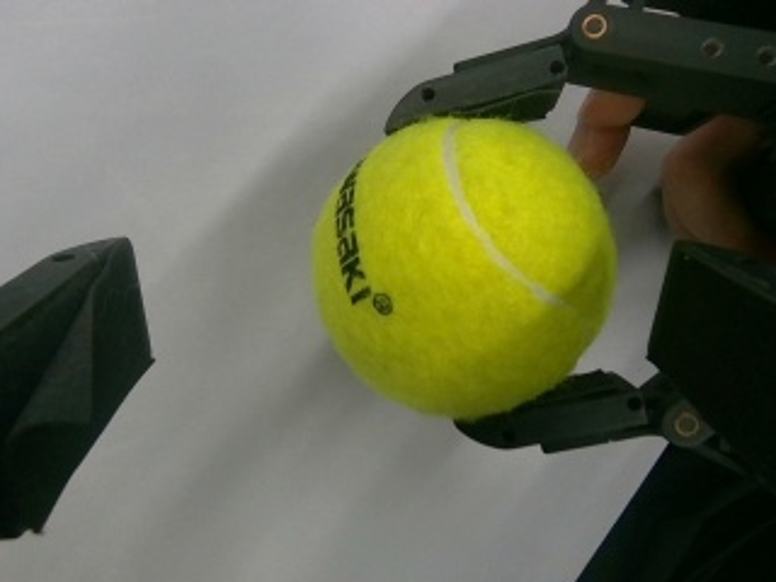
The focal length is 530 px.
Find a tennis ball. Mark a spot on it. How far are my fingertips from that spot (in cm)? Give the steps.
Where the fingertips would meet: at (399, 268), depth ≈ 10.8 cm
Tennis ball: at (464, 243), depth ≈ 9.3 cm
Forward = object depth - fingertip depth = 9.3 - 10.8 = -1.5 cm
Right of the fingertips ≈ 1.1 cm
Down from the fingertips ≈ -0.4 cm
Total distance = sqrt(forward^2 + right^2 + down^2) = sqrt((-1.5)^2 + 1.1^2 + (-0.4)^2) = 1.9 cm
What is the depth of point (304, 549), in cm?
17.8
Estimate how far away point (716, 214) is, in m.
0.15
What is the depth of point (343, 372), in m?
0.18
